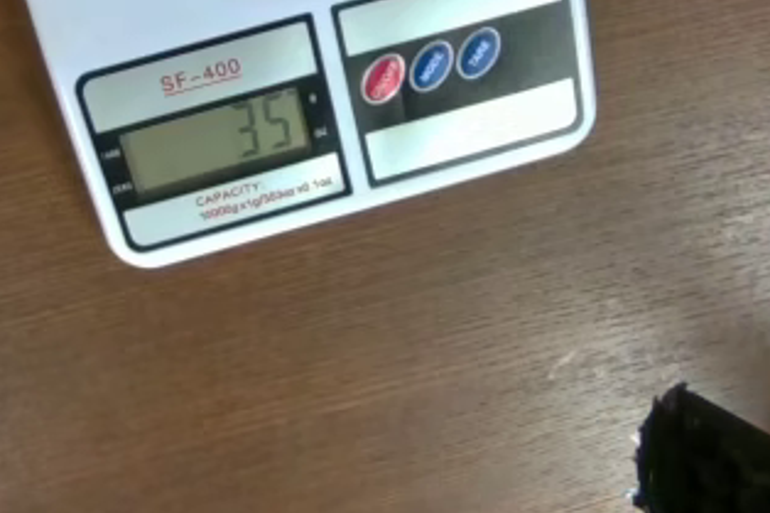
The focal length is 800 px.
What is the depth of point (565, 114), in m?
0.240
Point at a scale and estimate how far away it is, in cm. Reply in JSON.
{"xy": [317, 57], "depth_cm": 22.5}
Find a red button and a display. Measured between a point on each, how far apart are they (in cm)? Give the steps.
Red button: pixel (388, 69), depth ~ 22.9 cm
Display: pixel (251, 131), depth ~ 22.9 cm
Difference across the image ~ 4.3 cm
Depth difference = 22.9 - 22.9 = 0.0 cm
Total distance = sqrt(difference across the image**2 + depth difference**2) = sqrt(4.3**2 + 0.0**2) = 4.3 cm
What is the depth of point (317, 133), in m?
0.232
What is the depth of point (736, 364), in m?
0.281
